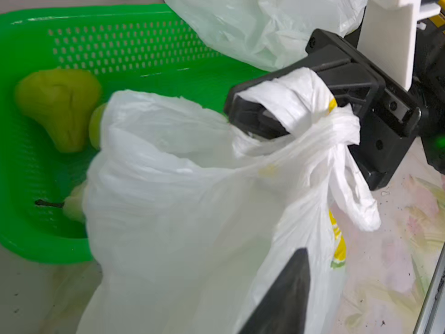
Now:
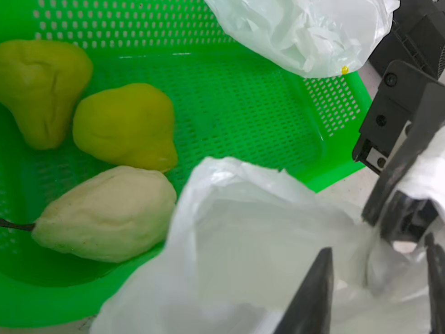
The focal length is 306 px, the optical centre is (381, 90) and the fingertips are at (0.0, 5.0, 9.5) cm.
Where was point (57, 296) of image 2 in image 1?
[77, 243]
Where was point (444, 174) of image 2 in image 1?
[279, 92]
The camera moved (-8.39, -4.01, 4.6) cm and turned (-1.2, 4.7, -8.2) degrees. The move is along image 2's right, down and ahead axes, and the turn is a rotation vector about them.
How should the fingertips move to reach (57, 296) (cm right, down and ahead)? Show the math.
Match in image 1: (77, 243)
Lens distortion: small
Without the rotation = (77, 243) rotated by (1.2, -4.7, 8.2) degrees = (5, 199)
Shift in y = 199 - 296 = -97 px
Pixels from centre = 199 - 90 = 109 px
Depth = (focal length × move down - pixels from centre × move ahead) / shift = (306 × (-4.01) - 109 × 4.6) / (-97) = (-1227.06 - 501.4) / (-97) = -1728.46 / (-97) = 17.8 cm
Right of the camera ≈ -18.8 cm
Down from the camera ≈ 11.3 cm
Offset = (right, down, depth) - fingertips = (-18.8, 11.3, 17.8) - (0.0, 5.0, 9.5) = (-18.8, 6.3, 8.3) cm
Between the fingers? no
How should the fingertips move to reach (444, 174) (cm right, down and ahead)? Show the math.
Match in image 1: (279, 92)
Lens distortion: small
Without the rotation = (279, 92) rotated by (1.2, -4.7, 8.2) degrees = (252, 69)
Shift in x = 252 - 444 = -192 px
Pixels from centre = 252 - 381 = -129 px
Depth = (focal length × move right - pixels from centre × move ahead) / shift = (306 × (-8.39) - (-129) × 4.6) / (-192) = (-2567.34 - (-593.4)) / (-192) = -1973.94 / (-192) = 10.3 cm
Right of the camera ≈ 2.1 cm
Down from the camera ≈ 2.6 cm
Offset = (right, down, depth) - fingertips = (2.1, 2.6, 10.3) - (0.0, 5.0, 9.5) = (2.1, -2.4, 0.8) cm
Between the fingers? no
